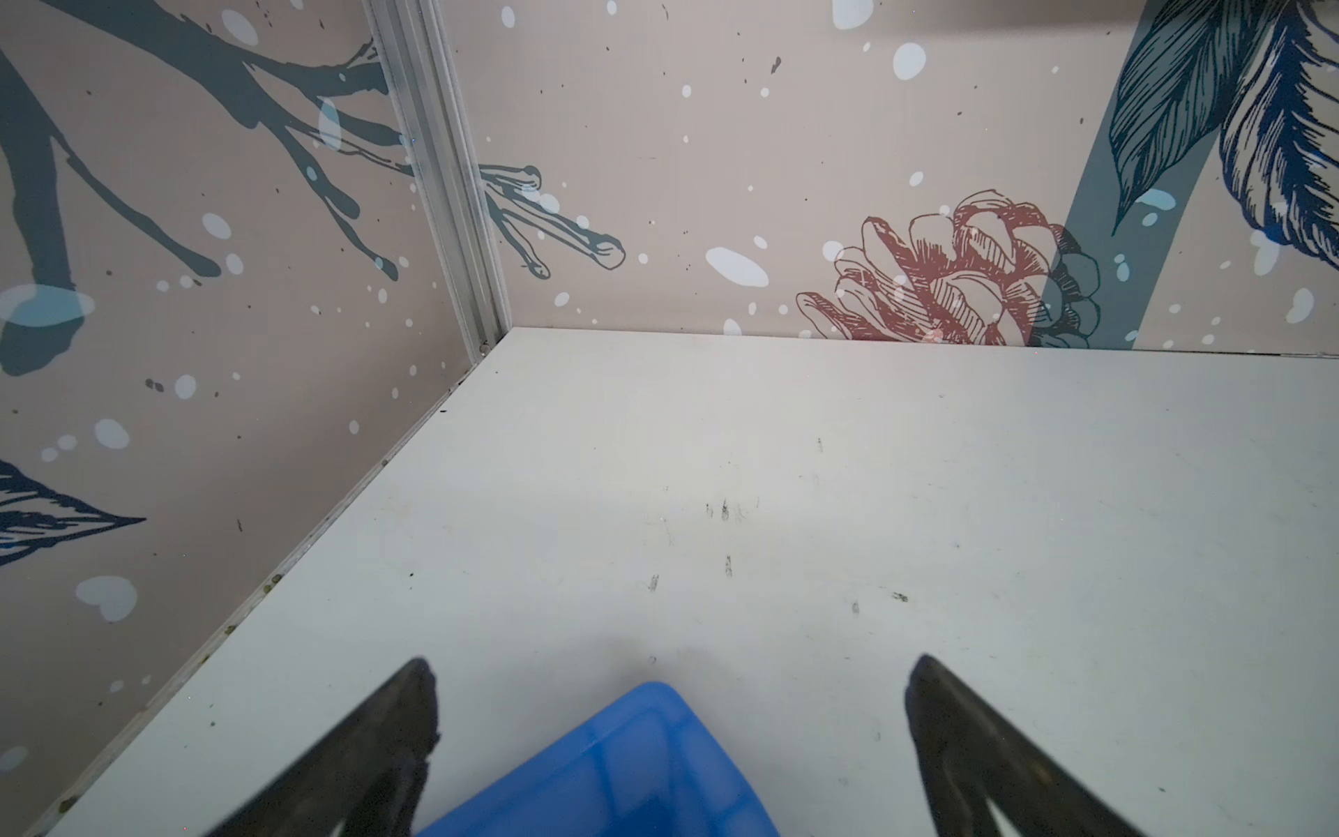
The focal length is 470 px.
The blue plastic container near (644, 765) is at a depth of 142 mm.
